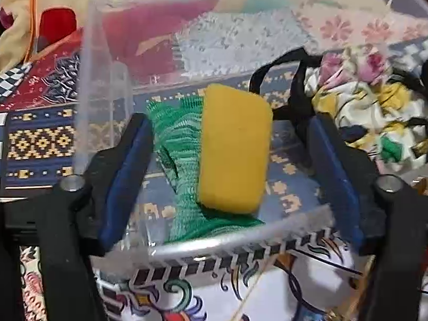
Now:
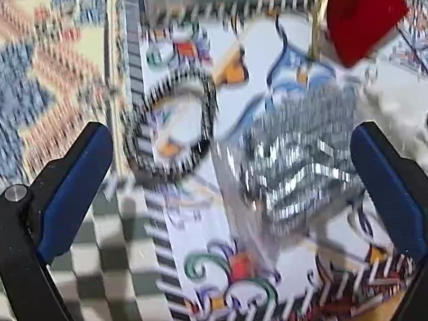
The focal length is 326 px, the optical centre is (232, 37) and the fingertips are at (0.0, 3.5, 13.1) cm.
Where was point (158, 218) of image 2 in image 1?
out of view
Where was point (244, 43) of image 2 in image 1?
[248, 308]
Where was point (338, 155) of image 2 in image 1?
out of view
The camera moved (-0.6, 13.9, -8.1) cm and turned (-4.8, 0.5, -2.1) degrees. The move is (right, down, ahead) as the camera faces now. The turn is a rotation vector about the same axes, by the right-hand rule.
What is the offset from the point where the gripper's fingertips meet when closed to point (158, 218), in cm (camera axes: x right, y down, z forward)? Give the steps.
In image 1: out of view, so can't triangulate
Depth by eye ≈ 14.5 cm
Right of the camera ≈ -3.8 cm
Down from the camera ≈ 9.2 cm
Offset = (right, down, depth) - fingertips = (-3.8, 9.2, 14.5) - (0.0, 3.5, 13.1) = (-3.8, 5.7, 1.4) cm
Would closing now pinch that exact spot? no
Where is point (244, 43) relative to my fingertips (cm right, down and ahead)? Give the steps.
In image 1: (248, 308)
Lens distortion: too large to triangulate
Depth by eye ≈ 22.9 cm
Right of the camera = (x - centre x) · depth / focal length = (244 - 232) · 22.9 / 326 = 0.8 cm
Down from the camera = (y - centre y) · depth / focal length = (43 - 37) · 22.9 / 326 = 0.4 cm
Offset = (right, down, depth) - fingertips = (0.8, 0.4, 22.9) - (0.0, 3.5, 13.1) = (0.8, -3.1, 9.8) cm
Would closing now pinch that exact spot? no
